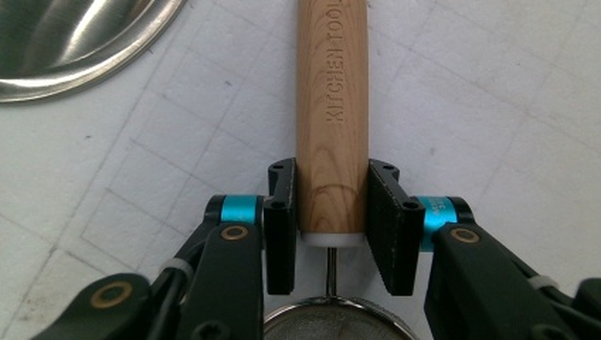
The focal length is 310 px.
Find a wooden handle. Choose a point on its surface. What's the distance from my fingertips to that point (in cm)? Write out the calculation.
Where the fingertips would meet: at (326, 190), depth ≈ 11.4 cm
Wooden handle: at (332, 19), depth ≈ 8.6 cm
Ahead = object depth − fingertip depth = 8.6 − 11.4 = -2.8 cm
Right of the fingertips ≈ -0.1 cm
Down from the fingertips ≈ -5.0 cm
Distance = √(ahead² + right² + down²) = √((-2.8)² + (-0.1)² + (-5.0)²) = 5.7 cm
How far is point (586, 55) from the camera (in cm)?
11.1
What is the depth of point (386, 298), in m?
0.107
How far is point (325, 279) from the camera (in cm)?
10.2
